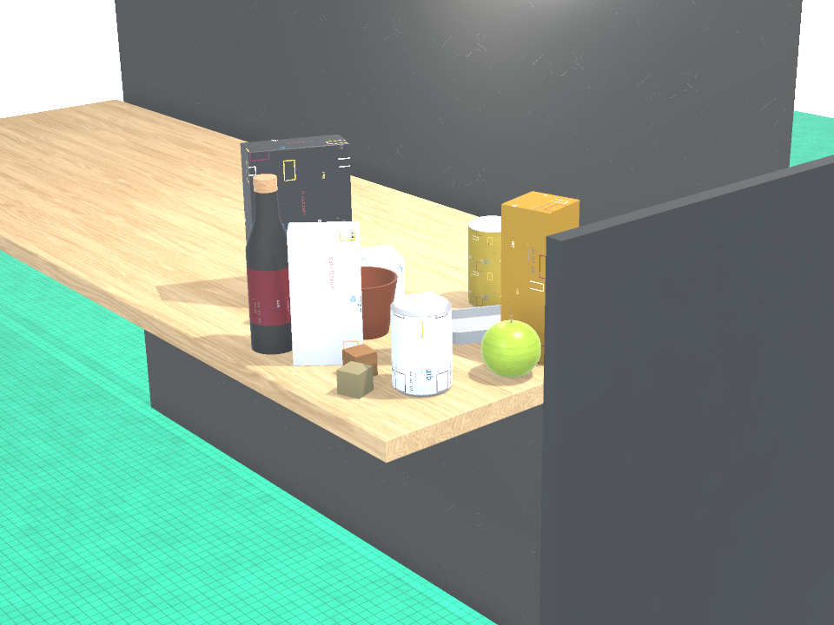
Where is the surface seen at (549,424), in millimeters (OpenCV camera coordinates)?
(127, 107, 1363)

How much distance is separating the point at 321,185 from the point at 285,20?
892mm

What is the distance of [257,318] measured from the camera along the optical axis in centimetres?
184.0

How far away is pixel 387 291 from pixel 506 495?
819 mm

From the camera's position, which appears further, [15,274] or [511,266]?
[15,274]

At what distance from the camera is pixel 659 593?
1.539 metres

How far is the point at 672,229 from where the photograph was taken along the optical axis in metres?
1.387

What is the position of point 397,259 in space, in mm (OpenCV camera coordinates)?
(-27, -72, 1955)

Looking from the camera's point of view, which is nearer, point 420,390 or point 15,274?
point 420,390

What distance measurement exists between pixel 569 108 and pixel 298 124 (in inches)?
30.13

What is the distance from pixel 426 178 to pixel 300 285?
2.660 feet

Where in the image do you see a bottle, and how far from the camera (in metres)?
(268, 273), 1.813 metres

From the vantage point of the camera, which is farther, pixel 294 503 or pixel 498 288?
pixel 294 503

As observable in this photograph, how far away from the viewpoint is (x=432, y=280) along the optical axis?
2113mm

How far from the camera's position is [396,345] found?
5.600 ft

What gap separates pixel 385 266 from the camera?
1.953 metres

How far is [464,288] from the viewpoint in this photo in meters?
2.079

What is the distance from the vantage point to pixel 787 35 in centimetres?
187.3
